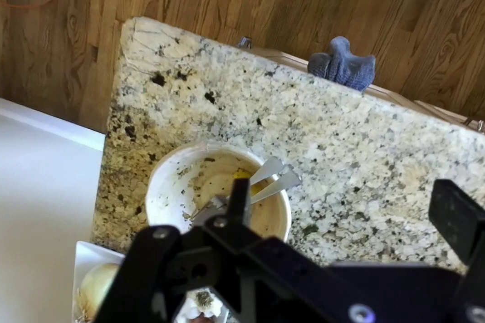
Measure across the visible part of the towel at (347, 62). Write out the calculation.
Physical span ≈ 10.5 cm
Edges: (318, 52), (375, 72)
Apparent span = √((375 − 318)² + (72 − 52)²) = 60 px
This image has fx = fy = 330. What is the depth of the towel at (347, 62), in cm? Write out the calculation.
Depth = focal length × physical span ÷ apparent span = 330 × 10.5 ÷ 60 = 57.8 cm
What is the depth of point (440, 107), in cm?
130.2
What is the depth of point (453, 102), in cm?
128.8
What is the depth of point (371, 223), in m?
0.488
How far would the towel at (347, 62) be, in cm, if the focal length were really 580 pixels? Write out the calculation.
Depth = focal length × physical span ÷ apparent span = 580 × 10.5 ÷ 60 = 101.5 cm
